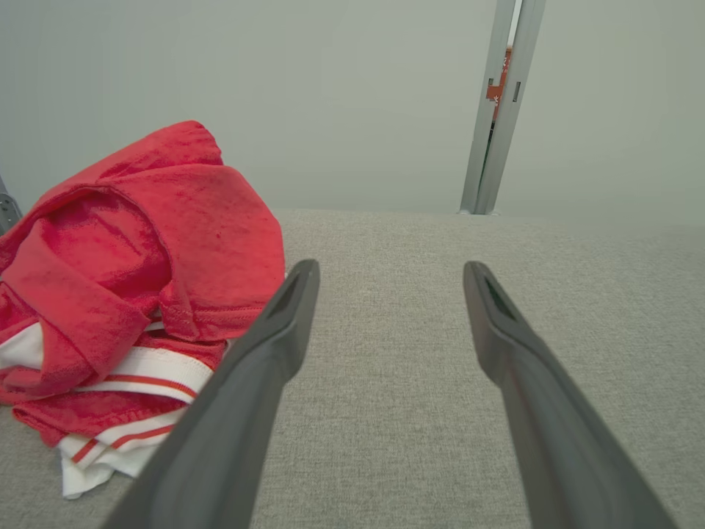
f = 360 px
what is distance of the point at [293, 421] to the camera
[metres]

about 0.209 m

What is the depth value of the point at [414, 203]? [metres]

about 0.745 m

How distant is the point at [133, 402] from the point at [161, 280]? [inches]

about 2.6 in

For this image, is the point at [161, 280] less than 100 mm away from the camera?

nope

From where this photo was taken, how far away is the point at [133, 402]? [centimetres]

about 19.4 cm

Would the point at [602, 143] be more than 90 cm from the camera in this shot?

nope

